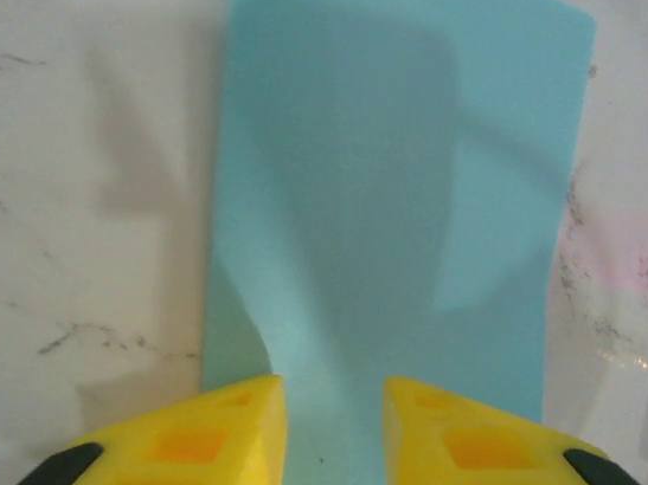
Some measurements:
the point at (386, 181) camera depth	9.5 cm
estimated 3D distance, the point at (386, 181) to the paper at (390, 211)	0.6 cm
the paper at (390, 211) camera depth	9.7 cm
the point at (96, 102) to the point at (329, 347) dist	6.1 cm
the point at (454, 75) camera distance	10.0 cm
the point at (329, 347) depth	9.6 cm
spatial distance the point at (126, 454) to the point at (423, 226)	7.2 cm
